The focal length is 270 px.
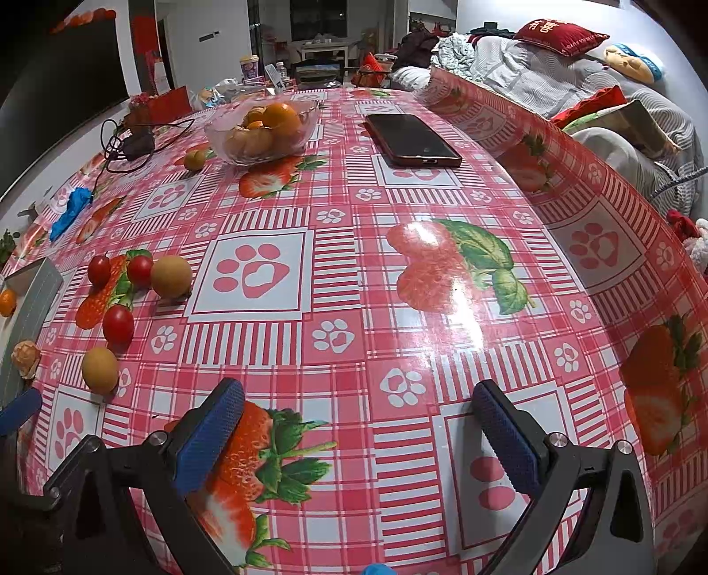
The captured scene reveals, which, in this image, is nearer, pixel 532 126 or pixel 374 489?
pixel 374 489

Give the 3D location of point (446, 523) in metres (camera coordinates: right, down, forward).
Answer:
(0.035, 0.087, 0.077)

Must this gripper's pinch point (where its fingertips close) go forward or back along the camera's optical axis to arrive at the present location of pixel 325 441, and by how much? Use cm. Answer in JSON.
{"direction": "back", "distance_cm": 3.0}

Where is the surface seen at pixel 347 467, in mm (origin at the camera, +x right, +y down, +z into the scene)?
(-4, 64, 93)

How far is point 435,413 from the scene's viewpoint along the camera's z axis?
0.105 m

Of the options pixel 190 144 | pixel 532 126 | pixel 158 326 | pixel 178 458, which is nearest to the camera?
pixel 178 458

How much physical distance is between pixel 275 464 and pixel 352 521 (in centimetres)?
3.8

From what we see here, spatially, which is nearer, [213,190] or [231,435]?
[231,435]

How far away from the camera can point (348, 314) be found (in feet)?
0.442

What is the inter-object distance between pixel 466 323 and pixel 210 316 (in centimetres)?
13.5

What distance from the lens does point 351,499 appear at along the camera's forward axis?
85mm

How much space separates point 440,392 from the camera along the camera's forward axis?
0.111 meters

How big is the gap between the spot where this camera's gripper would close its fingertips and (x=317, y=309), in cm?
3.9

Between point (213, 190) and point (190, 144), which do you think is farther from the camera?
point (190, 144)

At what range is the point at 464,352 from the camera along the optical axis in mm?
122

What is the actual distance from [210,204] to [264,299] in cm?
12.7

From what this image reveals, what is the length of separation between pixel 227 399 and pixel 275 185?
17.9 centimetres

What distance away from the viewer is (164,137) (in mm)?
385

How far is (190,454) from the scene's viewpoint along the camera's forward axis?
0.202 ft

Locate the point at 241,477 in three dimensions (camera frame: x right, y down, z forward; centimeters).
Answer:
(-4.7, 7.1, 8.7)

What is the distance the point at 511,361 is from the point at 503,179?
7.76 inches

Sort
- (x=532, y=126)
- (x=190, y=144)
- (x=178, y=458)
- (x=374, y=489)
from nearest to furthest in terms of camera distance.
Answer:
(x=178, y=458) < (x=374, y=489) < (x=532, y=126) < (x=190, y=144)

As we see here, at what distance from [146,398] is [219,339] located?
54mm

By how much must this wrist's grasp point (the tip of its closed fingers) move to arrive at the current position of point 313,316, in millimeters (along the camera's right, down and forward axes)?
(-23, -30, 5)

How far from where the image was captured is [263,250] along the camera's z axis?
6.39 inches

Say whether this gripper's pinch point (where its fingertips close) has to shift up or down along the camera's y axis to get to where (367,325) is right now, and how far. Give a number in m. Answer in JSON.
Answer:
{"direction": "up", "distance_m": 0.026}

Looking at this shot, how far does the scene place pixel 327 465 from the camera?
93 millimetres
